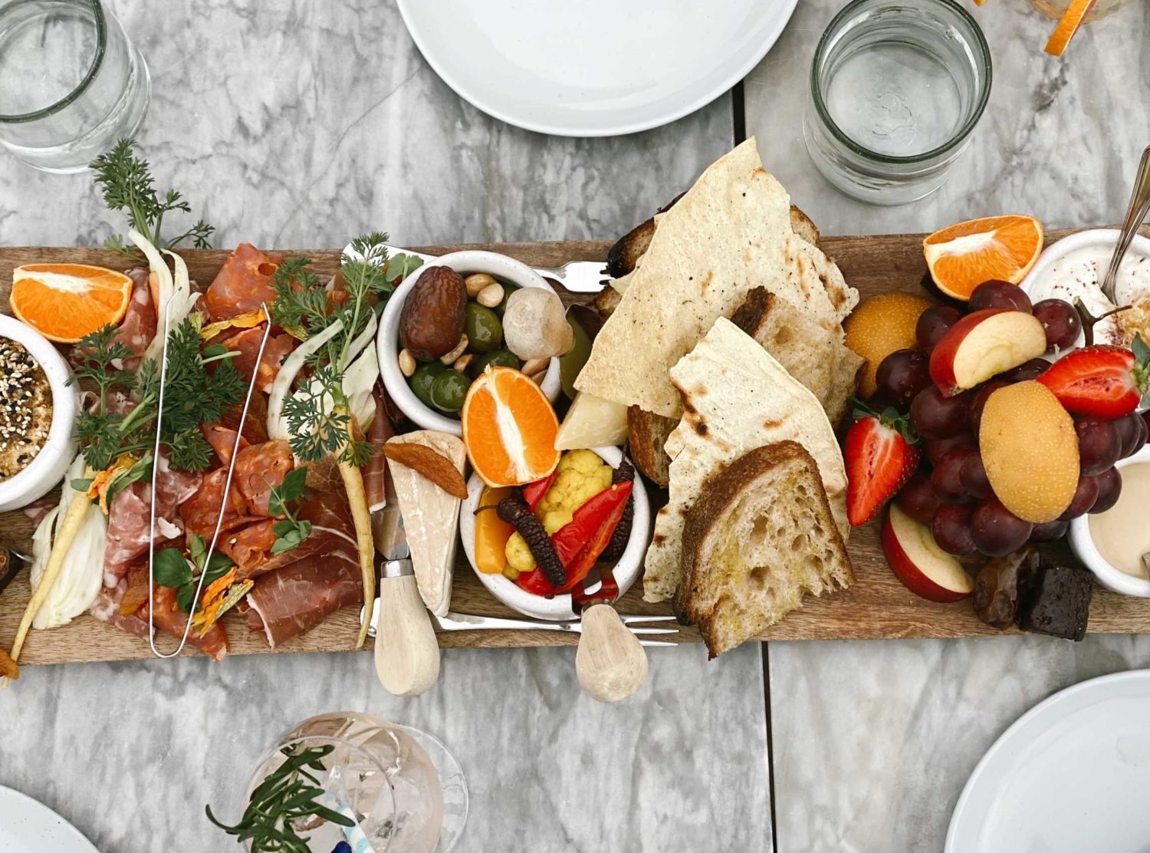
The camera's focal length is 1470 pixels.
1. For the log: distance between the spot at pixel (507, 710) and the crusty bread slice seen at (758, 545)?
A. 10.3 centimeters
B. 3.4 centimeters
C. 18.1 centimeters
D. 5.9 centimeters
C
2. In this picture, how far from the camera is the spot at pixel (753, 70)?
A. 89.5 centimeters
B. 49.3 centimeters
A
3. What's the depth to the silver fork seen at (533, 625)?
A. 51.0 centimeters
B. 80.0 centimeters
B
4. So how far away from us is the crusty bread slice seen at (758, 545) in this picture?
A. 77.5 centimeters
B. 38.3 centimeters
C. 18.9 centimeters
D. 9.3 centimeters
A
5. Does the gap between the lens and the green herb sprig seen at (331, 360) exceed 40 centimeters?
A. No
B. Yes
B
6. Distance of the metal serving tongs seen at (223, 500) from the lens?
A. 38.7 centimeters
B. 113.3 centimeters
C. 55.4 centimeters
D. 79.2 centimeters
D
